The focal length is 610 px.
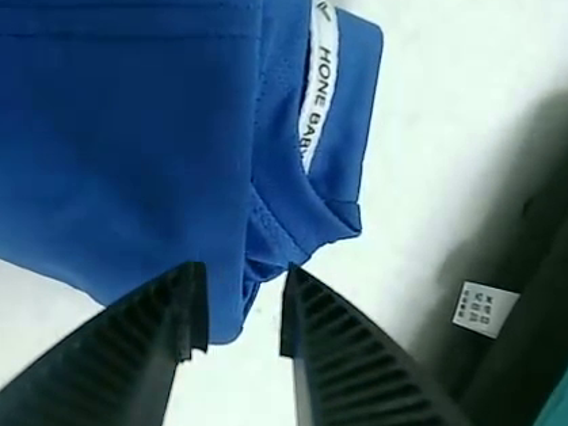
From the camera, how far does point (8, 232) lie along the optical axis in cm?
14.1

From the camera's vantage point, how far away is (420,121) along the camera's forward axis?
7.43 inches

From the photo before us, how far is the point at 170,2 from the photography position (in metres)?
0.12

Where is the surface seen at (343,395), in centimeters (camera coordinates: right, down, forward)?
(0.9, 2.7, 9.3)

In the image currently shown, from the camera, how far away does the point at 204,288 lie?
0.426ft

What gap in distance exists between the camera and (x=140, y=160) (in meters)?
0.13

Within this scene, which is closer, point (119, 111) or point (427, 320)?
point (119, 111)

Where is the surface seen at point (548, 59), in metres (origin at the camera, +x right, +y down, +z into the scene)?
(0.081, -0.047, 0.194)

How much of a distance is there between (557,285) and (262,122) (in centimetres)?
9.8

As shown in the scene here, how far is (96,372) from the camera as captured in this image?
0.10m

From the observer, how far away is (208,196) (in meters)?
0.13

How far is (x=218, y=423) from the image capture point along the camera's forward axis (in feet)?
0.64

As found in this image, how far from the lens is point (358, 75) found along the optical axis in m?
0.16

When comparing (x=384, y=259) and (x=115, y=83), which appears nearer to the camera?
(x=115, y=83)

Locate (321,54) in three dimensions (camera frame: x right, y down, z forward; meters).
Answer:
(0.009, -0.038, 0.147)

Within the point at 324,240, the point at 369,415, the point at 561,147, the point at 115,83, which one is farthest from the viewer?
the point at 561,147

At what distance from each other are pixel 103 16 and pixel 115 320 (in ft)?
0.21

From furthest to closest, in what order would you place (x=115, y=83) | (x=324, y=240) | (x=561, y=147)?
(x=561, y=147) → (x=324, y=240) → (x=115, y=83)

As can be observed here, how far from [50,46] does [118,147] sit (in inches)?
1.01

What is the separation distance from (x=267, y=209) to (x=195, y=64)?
0.04 m

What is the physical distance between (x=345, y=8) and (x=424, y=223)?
7.0 cm

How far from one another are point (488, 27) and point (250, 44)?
94 mm

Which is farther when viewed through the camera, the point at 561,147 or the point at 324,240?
the point at 561,147
